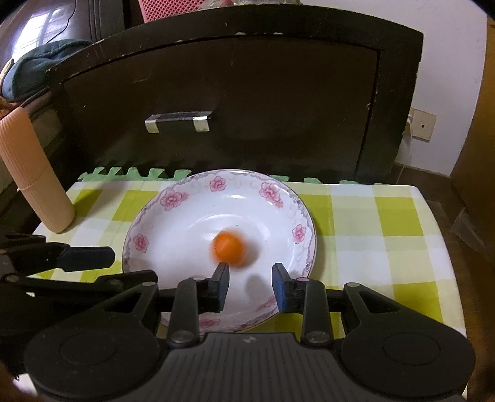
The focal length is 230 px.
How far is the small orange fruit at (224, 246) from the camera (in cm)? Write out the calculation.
Physical size ≈ 3.2 cm
Endpoints: (212, 242), (245, 253)
Apparent size = √((245 - 212)² + (253 - 242)²) = 35 px
Distance from the camera = focal length × physical size / apparent size = 230 × 3.2 / 35 = 21.0 cm
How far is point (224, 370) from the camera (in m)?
0.04
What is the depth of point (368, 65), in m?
0.17
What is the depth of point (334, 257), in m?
0.21
